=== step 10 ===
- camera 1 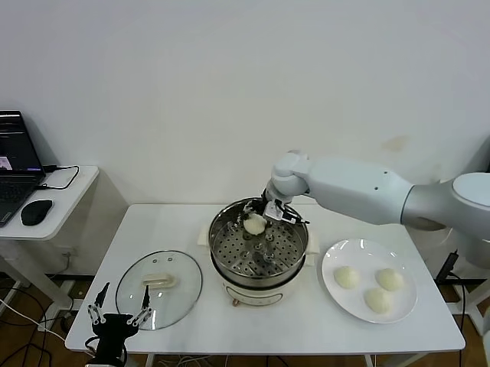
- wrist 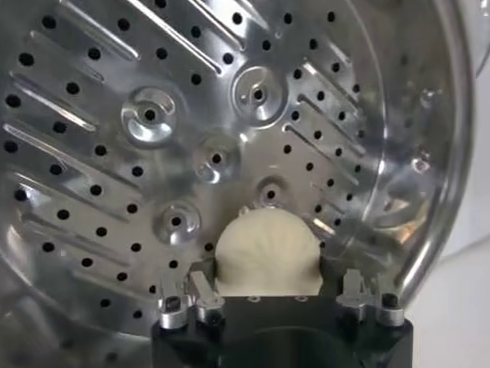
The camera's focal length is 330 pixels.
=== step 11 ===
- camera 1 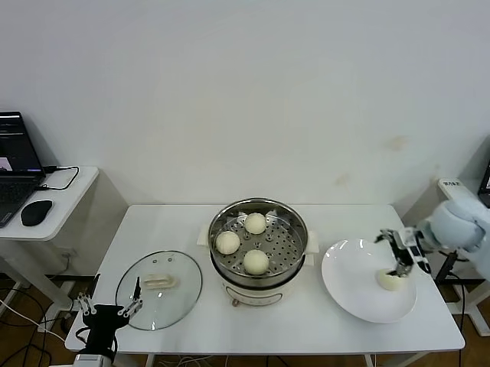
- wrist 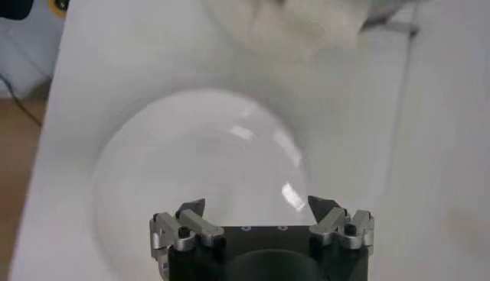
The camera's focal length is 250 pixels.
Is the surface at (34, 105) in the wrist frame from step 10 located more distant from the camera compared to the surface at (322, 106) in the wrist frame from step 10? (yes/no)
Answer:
No.
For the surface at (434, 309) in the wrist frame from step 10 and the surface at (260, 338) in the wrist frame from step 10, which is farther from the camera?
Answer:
Probably the surface at (434, 309) in the wrist frame from step 10.
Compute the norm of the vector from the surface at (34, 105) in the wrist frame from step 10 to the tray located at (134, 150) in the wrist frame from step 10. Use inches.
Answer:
Somewhere around 2.2 in.
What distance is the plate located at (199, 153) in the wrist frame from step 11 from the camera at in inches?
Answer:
That's 14.6 in.
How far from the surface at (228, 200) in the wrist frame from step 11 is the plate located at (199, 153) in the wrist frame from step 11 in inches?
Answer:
They're about 3.4 in apart.
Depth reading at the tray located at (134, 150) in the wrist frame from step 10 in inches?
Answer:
Approximately 8.2 in.
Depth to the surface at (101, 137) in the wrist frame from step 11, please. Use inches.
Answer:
It's about 13.0 in away.
